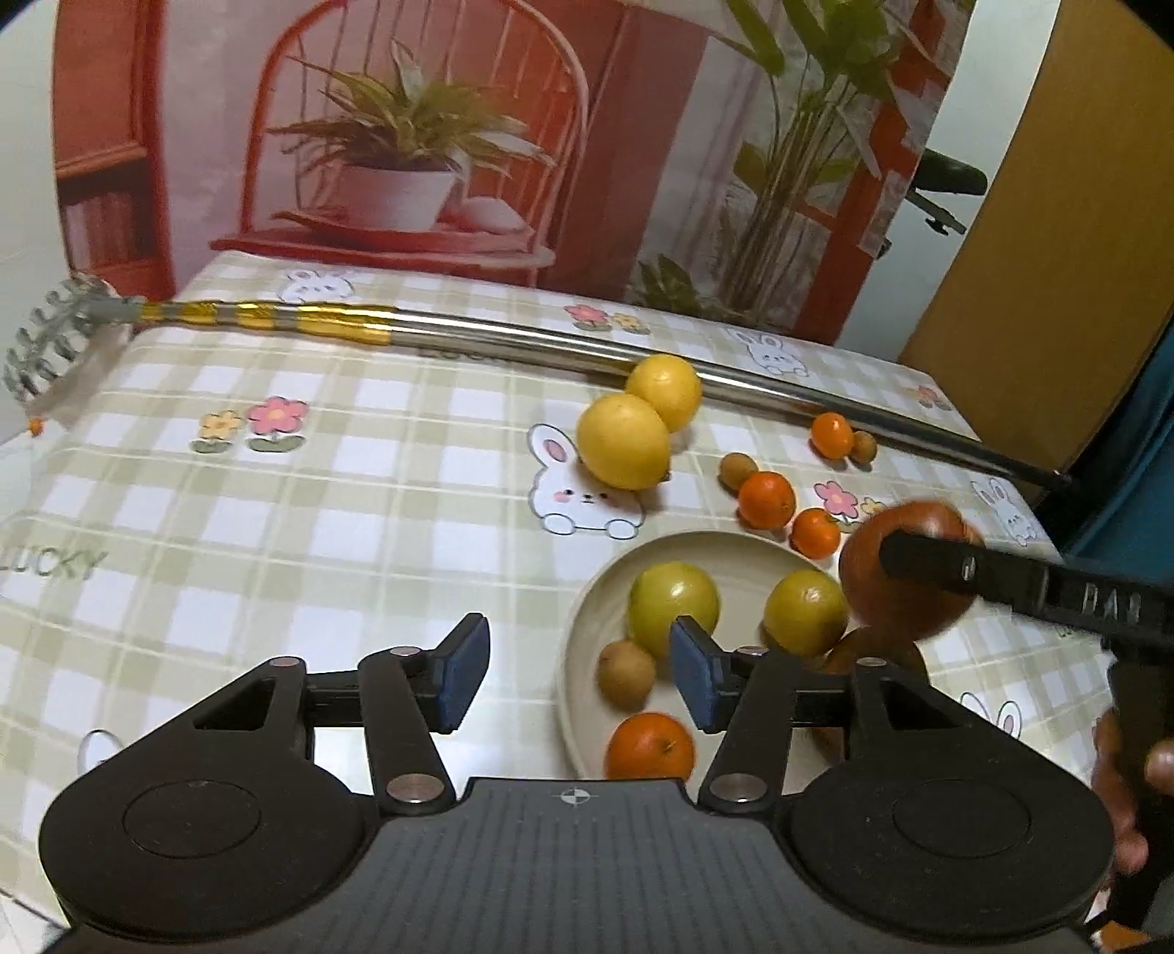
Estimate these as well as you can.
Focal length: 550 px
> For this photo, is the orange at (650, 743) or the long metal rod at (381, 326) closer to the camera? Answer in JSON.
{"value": "orange"}
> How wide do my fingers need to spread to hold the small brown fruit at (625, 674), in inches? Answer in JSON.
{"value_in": 1.1}
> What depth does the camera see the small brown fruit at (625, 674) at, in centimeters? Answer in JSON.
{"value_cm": 23.2}
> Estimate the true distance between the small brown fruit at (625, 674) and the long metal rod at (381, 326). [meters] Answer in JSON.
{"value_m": 0.310}
